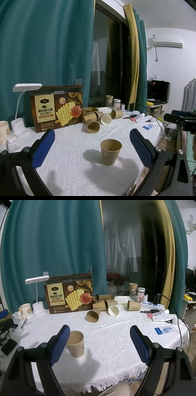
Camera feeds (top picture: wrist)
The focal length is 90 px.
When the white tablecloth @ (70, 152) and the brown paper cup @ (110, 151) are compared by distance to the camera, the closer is the brown paper cup.
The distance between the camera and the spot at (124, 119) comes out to 71.3 cm.
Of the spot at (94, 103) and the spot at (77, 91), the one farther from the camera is the spot at (94, 103).
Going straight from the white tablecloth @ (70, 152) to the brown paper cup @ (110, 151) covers 18.6 cm.
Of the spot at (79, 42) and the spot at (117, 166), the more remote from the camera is the spot at (79, 42).
